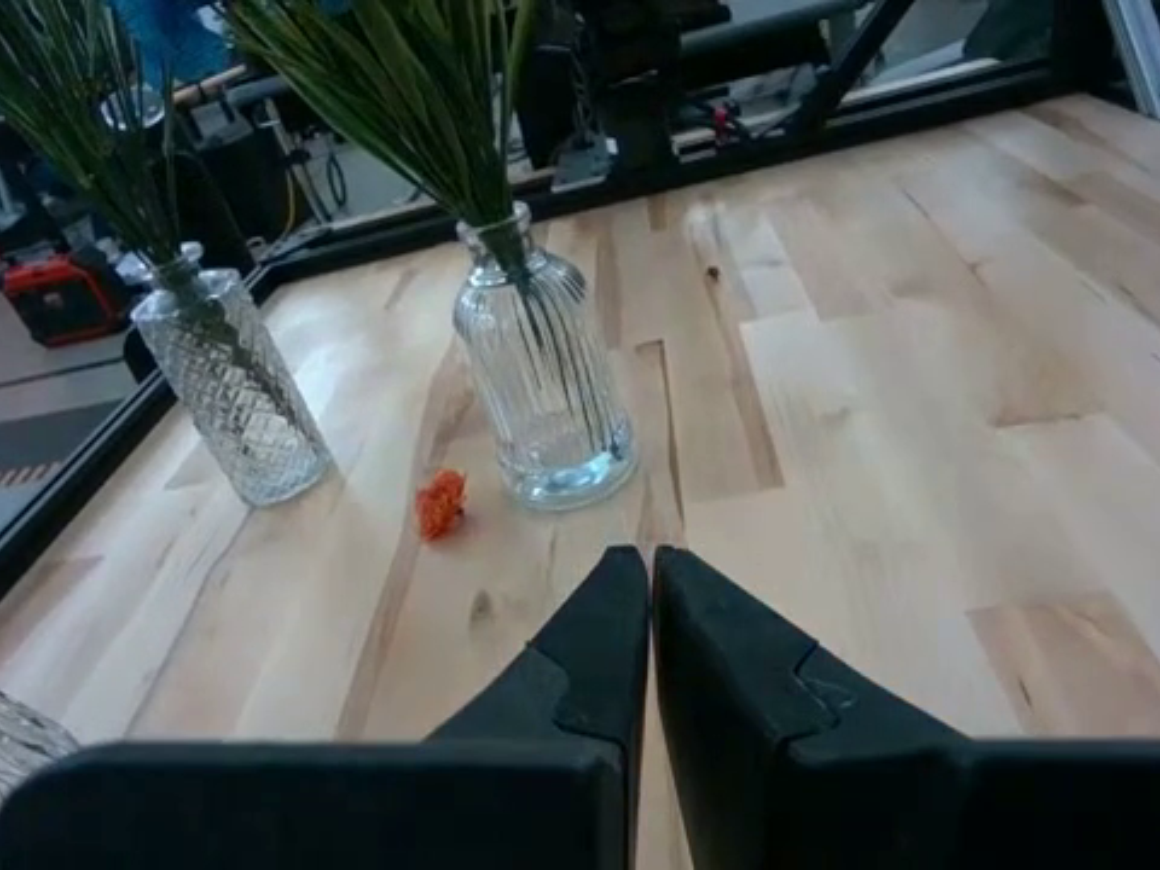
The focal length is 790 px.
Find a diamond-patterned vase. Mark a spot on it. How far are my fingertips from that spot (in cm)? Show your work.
Where the fingertips would meet: at (649, 578), depth ≈ 11.0 cm
Diamond-patterned vase: at (196, 317), depth ≈ 36.9 cm
Forward = object depth - fingertip depth = 36.9 - 11.0 = 25.9 cm
Right of the fingertips ≈ -19.0 cm
Down from the fingertips ≈ -7.8 cm
Straight-line distance = sqrt(forward^2 + right^2 + down^2) = sqrt(25.9^2 + (-19.0)^2 + (-7.8)^2) = 33.1 cm
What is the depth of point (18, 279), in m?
3.566
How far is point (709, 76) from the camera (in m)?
0.954
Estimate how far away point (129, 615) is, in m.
0.367
